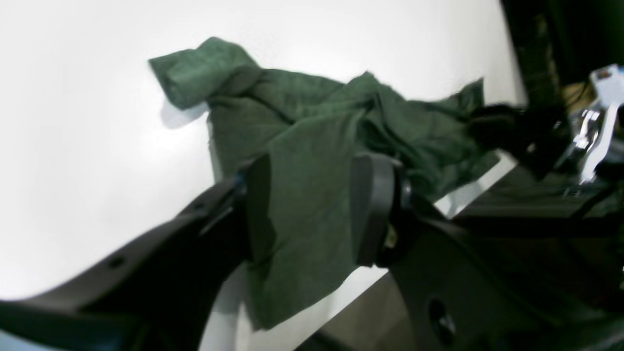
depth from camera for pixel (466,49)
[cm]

36.3 cm

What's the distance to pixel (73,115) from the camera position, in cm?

14.2 cm

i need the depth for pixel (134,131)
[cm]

15.8 cm

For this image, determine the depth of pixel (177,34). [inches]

6.7 in

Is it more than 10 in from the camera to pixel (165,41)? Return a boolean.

false

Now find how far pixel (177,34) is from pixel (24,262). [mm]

155 mm

